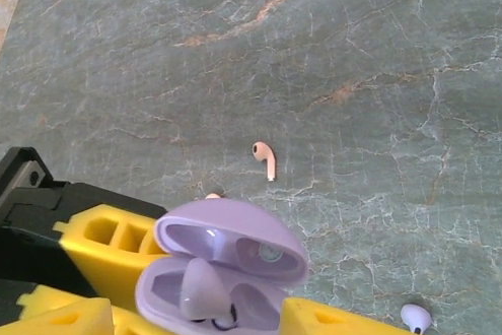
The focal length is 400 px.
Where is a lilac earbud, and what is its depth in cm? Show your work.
Position in the image: (205, 298)
Opposite edges: (181, 284), (231, 300)
Span in pixels = sqrt((231 - 181)^2 + (300 - 284)^2) = 52 px
Actual span: about 1.5 cm
Distance from the camera = focal length * actual span / span in pixels = 400 * 1.5 / 52 = 11.5 cm
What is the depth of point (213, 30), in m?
0.389
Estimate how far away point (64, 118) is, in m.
0.492
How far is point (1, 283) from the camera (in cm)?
12.2
